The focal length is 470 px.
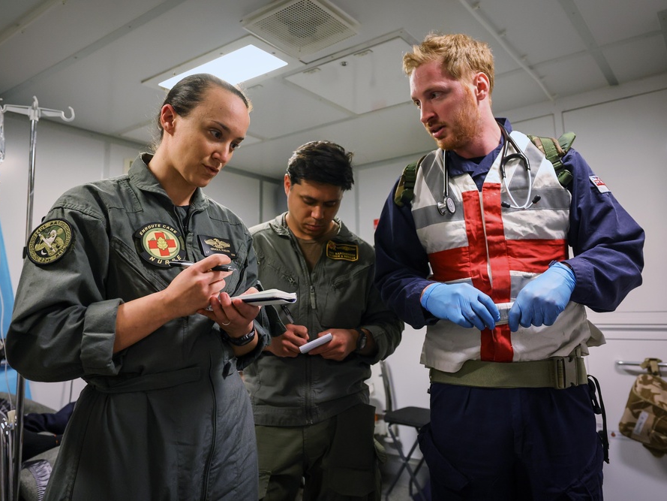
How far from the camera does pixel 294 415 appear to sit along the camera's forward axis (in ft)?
5.22

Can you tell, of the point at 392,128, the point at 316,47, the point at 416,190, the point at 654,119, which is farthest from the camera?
the point at 392,128

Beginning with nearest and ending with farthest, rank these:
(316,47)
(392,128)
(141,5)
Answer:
1. (141,5)
2. (316,47)
3. (392,128)

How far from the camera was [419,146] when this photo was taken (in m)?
4.05

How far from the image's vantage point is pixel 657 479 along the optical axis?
9.02 ft

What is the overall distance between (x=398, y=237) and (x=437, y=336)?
0.31 m

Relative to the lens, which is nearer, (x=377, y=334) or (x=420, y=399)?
(x=377, y=334)

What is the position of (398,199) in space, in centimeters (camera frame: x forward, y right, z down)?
(143, 20, -16)

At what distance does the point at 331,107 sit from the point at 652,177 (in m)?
2.08

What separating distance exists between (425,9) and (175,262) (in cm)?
182

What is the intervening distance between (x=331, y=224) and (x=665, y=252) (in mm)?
2192

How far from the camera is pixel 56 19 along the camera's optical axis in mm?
2180

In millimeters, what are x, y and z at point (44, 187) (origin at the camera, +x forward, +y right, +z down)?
(3302, -2093, -456)

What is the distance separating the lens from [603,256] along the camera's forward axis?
115 centimetres

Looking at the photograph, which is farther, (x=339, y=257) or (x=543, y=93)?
(x=543, y=93)

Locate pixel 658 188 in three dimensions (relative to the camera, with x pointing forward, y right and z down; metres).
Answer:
(2.90, 1.97, -0.38)

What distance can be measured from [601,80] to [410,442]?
3.10m

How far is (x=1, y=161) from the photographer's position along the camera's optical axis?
109 inches

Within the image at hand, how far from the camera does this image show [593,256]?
1158 mm

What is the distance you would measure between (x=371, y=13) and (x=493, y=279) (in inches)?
62.1

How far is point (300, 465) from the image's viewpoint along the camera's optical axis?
160 cm

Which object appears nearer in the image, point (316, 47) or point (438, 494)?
point (438, 494)

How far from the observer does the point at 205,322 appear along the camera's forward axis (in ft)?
3.52
